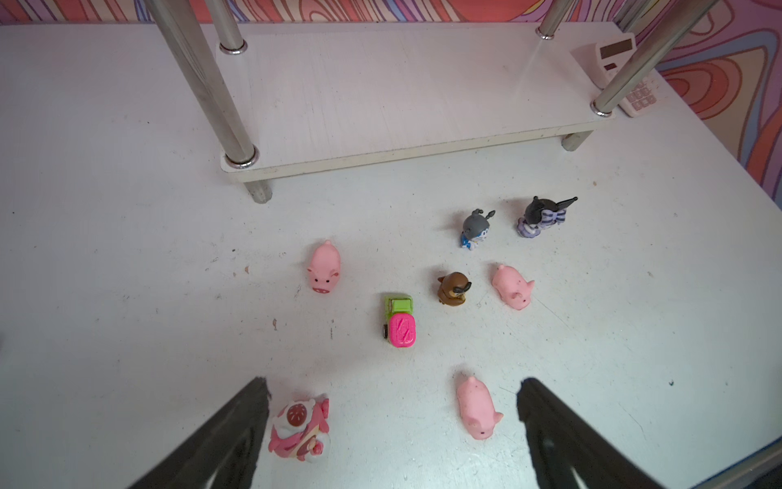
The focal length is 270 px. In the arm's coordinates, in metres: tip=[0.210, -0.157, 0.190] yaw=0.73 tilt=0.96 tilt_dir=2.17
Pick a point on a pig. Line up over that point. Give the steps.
Pig: at (477, 408)
Going straight down, the gripper lands at: (358, 392)
Offset right in the image ≈ 0.103 m
Offset up in the image ≈ -0.013 m
Image right, in the arm's axes = (cos(yaw), sin(yaw)) = (cos(0.73), sin(0.73)) = (0.745, 0.667)
Image up, in the arm's axes = (-sin(yaw), cos(yaw)) = (-0.667, 0.745)
Move = offset right * image right + offset up * image up = 0.103 * (0.745, 0.667) + (-0.013) * (-0.667, 0.745) = (0.085, 0.059) m
Target = tip + move = (0.210, -0.157) + (0.085, 0.059) = (0.295, -0.098) m
Length of the move = sqrt(0.085^2 + 0.059^2) = 0.103 m
Lined up to begin with (within 0.02 m)? 0.103 >= 0.02, so no
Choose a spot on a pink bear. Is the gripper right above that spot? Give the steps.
Pink bear: at (298, 427)
Going straight down, the gripper lands at: (358, 392)
Offset right in the image ≈ -0.044 m
Offset up in the image ≈ -0.019 m
Image right, in the arm's axes = (cos(yaw), sin(yaw)) = (cos(0.73), sin(0.73)) = (0.745, 0.667)
Image up, in the arm's axes = (-sin(yaw), cos(yaw)) = (-0.667, 0.745)
Move = offset right * image right + offset up * image up = -0.044 * (0.745, 0.667) + (-0.019) * (-0.667, 0.745) = (-0.020, -0.044) m
Target = tip + move = (0.210, -0.157) + (-0.020, -0.044) = (0.190, -0.201) m
Length of the move = sqrt((-0.020)^2 + (-0.044)^2) = 0.048 m
Lined up (within 0.02 m)? 0.048 >= 0.02, so no
